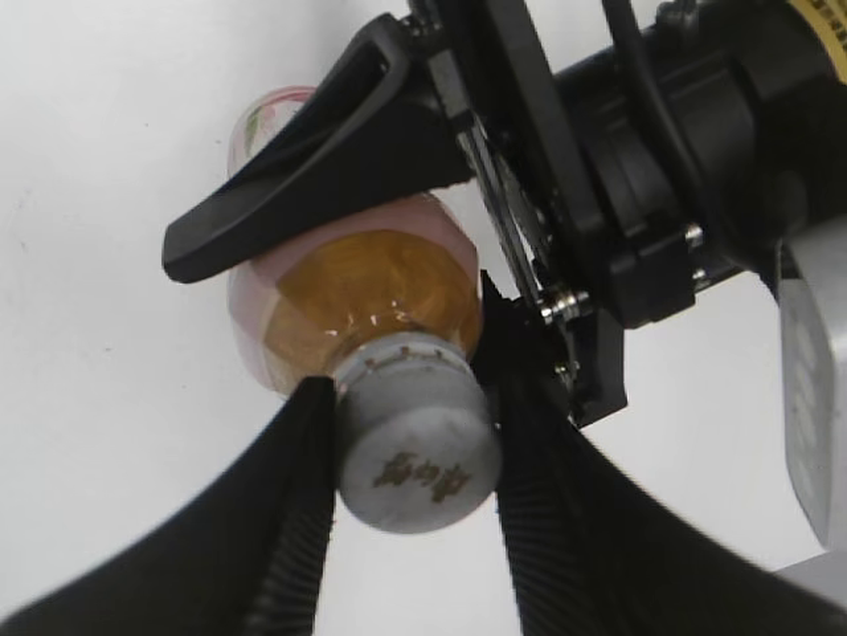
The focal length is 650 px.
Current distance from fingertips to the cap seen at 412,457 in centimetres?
2.6cm
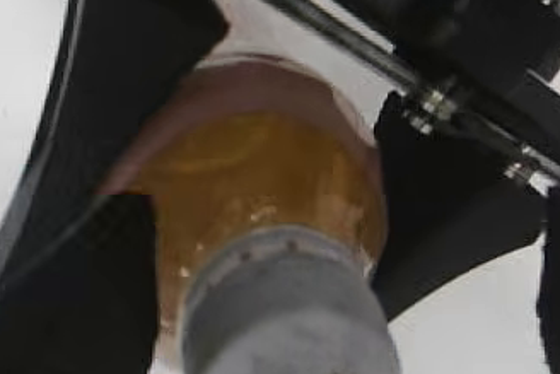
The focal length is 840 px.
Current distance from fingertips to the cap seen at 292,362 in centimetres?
2.2cm
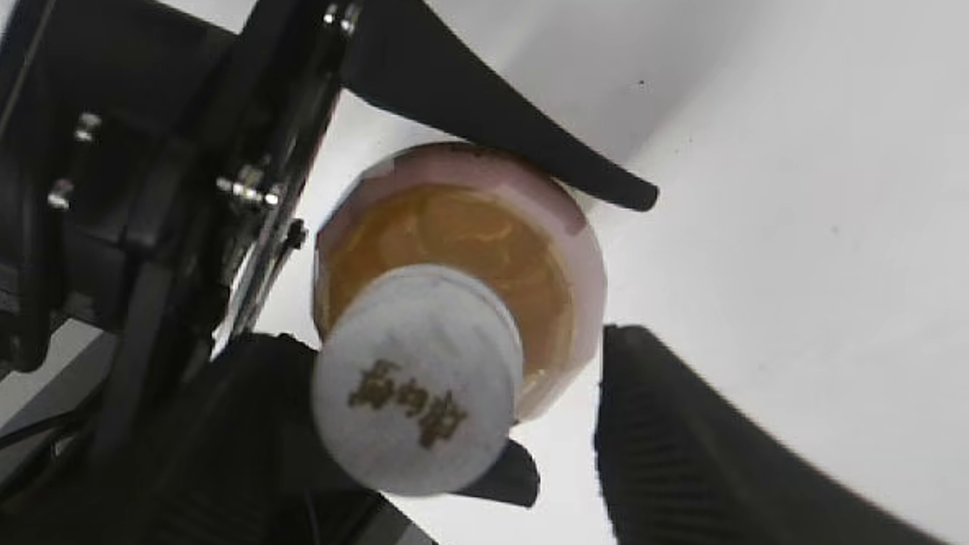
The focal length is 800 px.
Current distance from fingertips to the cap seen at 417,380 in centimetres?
1.9cm
